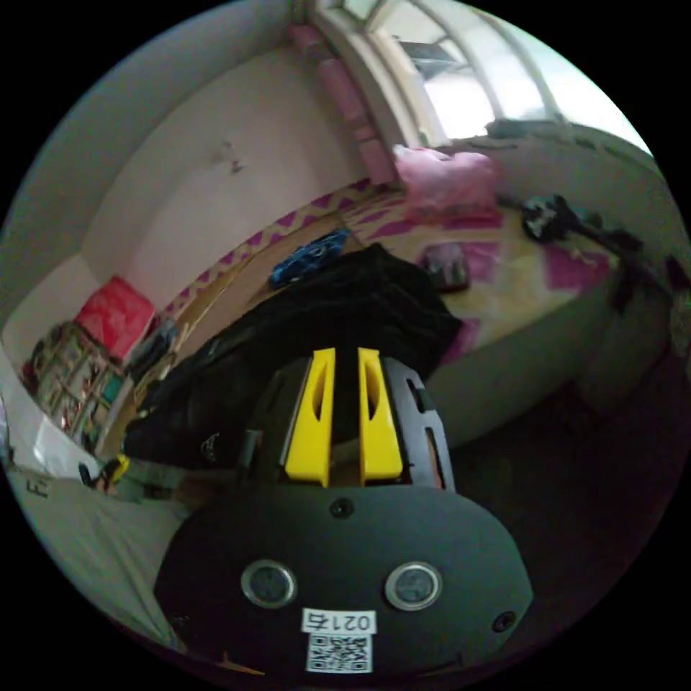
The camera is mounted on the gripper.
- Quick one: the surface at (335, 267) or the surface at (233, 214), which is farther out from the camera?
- The surface at (233, 214).
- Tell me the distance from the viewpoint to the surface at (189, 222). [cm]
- Approximately 171 cm.
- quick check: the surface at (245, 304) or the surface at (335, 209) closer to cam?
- The surface at (245, 304).
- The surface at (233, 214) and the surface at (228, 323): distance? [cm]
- Approximately 196 cm.
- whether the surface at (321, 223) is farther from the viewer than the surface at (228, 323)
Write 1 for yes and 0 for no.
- 1
